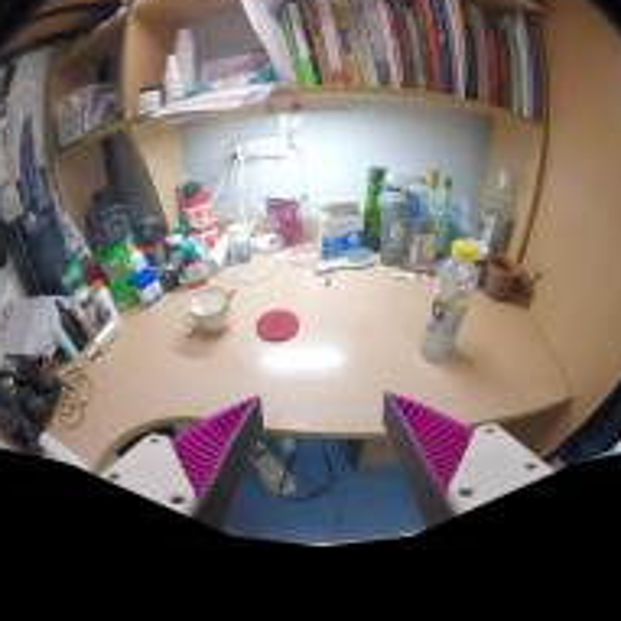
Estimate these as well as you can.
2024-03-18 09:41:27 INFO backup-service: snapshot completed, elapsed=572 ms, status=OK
<question>how far away is pixel (508, 196) from the camera in this shot
(Unit: mm) A rough figure will do. Tell me briefly.</question>
<answer>588 millimetres from the camera.</answer>
<question>Can you tell how far pixel (173, 450) is from the camera? (Unit: mm) A rough figure will do. Tell me briefly.</question>
<answer>About 89 millimetres.</answer>
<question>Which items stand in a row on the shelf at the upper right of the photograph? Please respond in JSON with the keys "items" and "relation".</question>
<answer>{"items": "books", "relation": "on the shelf"}</answer>
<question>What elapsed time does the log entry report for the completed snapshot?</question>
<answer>572 ms</answer>
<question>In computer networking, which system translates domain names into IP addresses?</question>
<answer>The Domain Name System (DNS)</answer>
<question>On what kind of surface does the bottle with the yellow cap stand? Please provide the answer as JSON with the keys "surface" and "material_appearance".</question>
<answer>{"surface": "desk", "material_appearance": "light wood"}</answer>
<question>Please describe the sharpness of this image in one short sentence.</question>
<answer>The image is somewhat blurry, and fine details such as small text are not legible.</answer>
